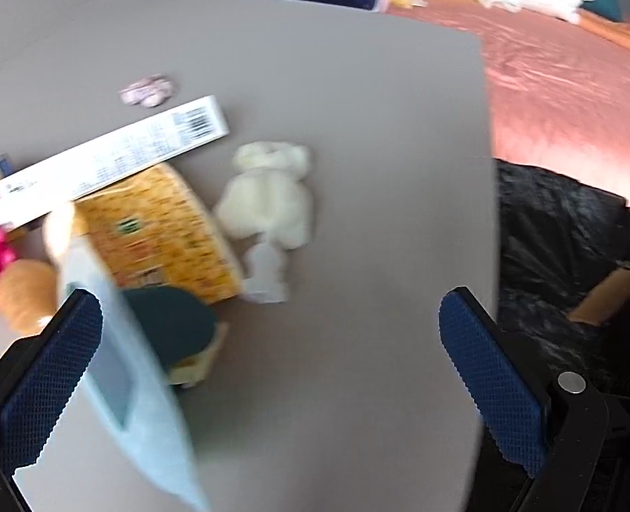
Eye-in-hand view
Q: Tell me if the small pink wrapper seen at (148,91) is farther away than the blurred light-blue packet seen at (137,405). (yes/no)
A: yes
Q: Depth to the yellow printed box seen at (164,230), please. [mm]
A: 193 millimetres
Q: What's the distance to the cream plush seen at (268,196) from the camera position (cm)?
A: 19.7 centimetres
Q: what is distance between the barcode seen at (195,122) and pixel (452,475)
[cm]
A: 22.9 centimetres
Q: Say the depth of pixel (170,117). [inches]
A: 8.7 inches
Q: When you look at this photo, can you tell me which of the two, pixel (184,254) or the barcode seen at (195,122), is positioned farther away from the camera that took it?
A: the barcode seen at (195,122)
